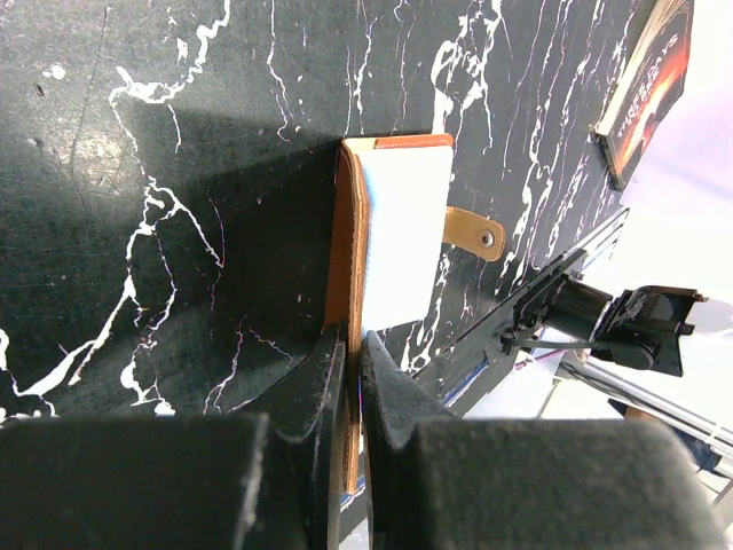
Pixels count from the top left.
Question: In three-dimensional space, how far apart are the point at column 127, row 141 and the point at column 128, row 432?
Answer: Straight-line distance, the point at column 127, row 141 to the point at column 128, row 432: 10.8 cm.

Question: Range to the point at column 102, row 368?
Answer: The point at column 102, row 368 appears at a camera distance of 13.9 cm.

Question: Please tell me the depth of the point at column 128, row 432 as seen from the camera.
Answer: Looking through the camera, the point at column 128, row 432 is about 3.3 cm away.

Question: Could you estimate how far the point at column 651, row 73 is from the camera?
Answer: Measured from the camera, the point at column 651, row 73 is 46.4 cm away.

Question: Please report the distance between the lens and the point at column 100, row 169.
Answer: The point at column 100, row 169 is at a depth of 11.6 cm.

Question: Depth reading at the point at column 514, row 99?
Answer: From where the picture was taken, the point at column 514, row 99 is about 27.9 cm away.

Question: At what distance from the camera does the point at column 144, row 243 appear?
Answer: The distance between the lens and the point at column 144, row 243 is 13.4 cm.

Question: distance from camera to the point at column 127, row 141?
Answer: The picture puts the point at column 127, row 141 at a depth of 11.9 cm.

